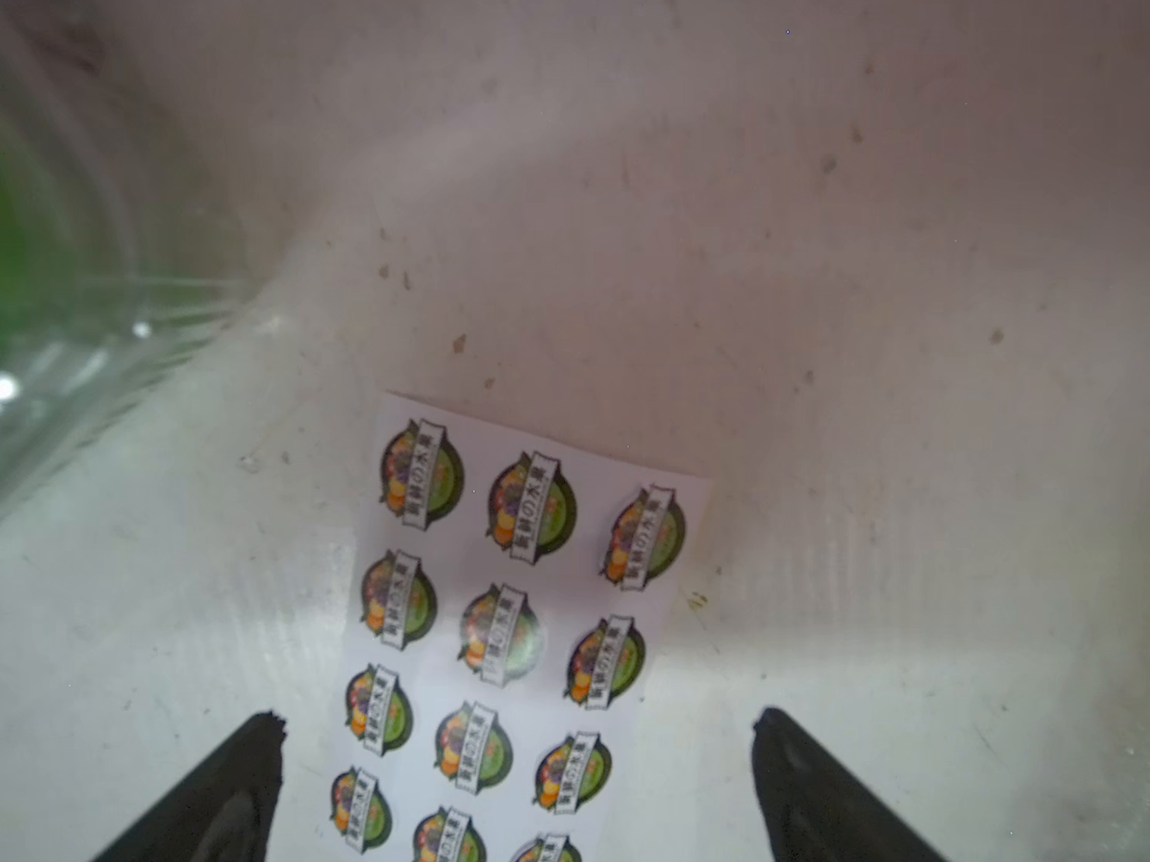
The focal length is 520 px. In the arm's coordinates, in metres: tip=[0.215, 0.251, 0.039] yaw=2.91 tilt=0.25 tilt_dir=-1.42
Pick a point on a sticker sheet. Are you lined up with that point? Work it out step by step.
Sticker sheet: at (510, 616)
Spot straight below the gripper: (537, 636)
Gap right in the picture ≈ -0.006 m
Gap up in the picture ≈ 0.005 m
Picture right, in the arm's axes = (cos(yaw), sin(yaw)) = (cos(2.91), sin(2.91)) = (-0.973, 0.230)
Picture up, in the arm's axes = (-sin(yaw), cos(yaw)) = (-0.230, -0.973)
Move = gap right · picture right + gap up · picture up = -0.006 · (-0.973, 0.230) + 0.005 · (-0.230, -0.973) = (0.005, -0.006) m
Goal = tip + move = (0.215, 0.251) + (0.005, -0.006) = (0.220, 0.245) m
Length of the move = √(0.005² + (-0.006)²) = 0.008 m
Lined up (within 0.02 m)? 0.008 < 0.02, so yes
